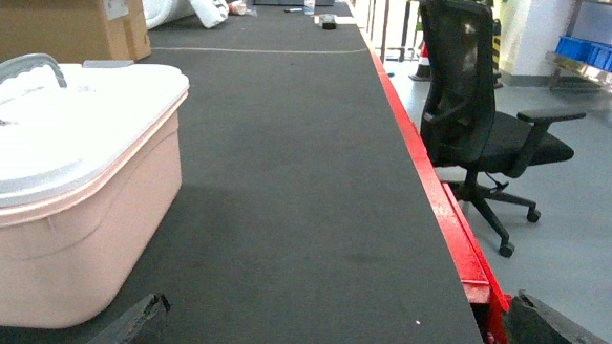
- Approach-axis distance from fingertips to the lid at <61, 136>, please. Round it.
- The lid at <61, 136> is 24 centimeters ahead.
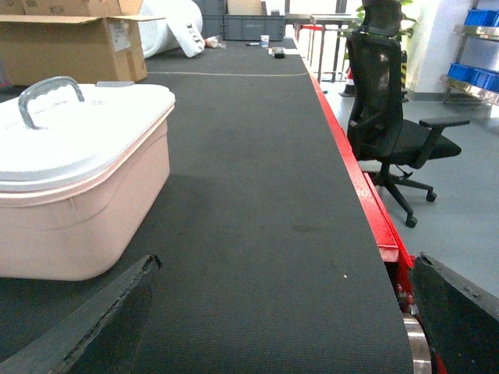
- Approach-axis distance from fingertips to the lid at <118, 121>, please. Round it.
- The lid at <118, 121> is 29 centimeters ahead.
